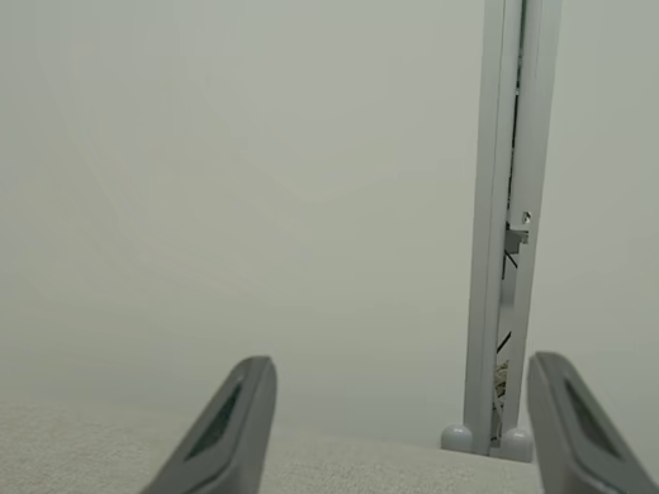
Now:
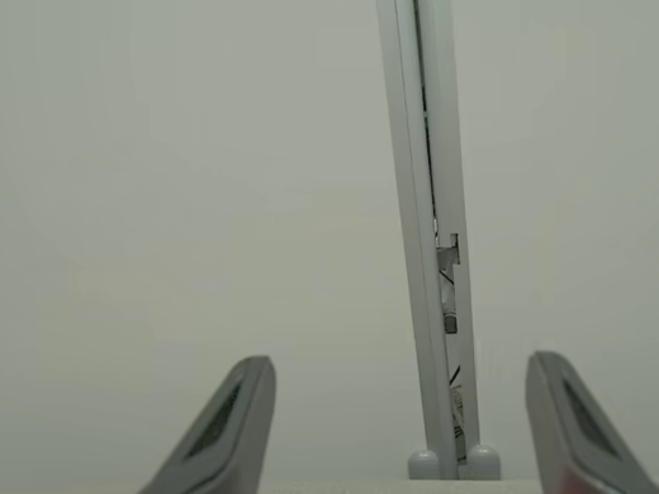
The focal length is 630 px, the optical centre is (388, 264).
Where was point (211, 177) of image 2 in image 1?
[287, 123]
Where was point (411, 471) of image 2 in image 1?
[444, 444]
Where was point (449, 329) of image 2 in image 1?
[504, 306]
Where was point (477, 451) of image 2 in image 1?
[512, 434]
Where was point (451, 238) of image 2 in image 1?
[523, 217]
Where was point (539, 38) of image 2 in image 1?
[646, 24]
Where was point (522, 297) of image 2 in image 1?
[584, 287]
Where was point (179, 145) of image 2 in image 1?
[260, 85]
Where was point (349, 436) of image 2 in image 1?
[385, 399]
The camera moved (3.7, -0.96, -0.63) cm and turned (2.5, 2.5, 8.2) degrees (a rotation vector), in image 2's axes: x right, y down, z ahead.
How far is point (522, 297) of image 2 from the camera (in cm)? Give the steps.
In image 1: (584, 287)
Lens distortion: small
Corrected for the turn = (584, 287) rotated by (-2.5, -2.5, -8.2) degrees = (558, 288)
Shift in x = 558 - 522 = 36 px
Pixels from centre = 558 - 388 = 170 px
Depth = (focal length × move right - pixels from centre × move ahead) / shift = (630 × 3.7 - 170 × (-0.63)) / 36 = (2331 - (-107.1)) / 36 = 2438.1 / 36 = 67.7 cm
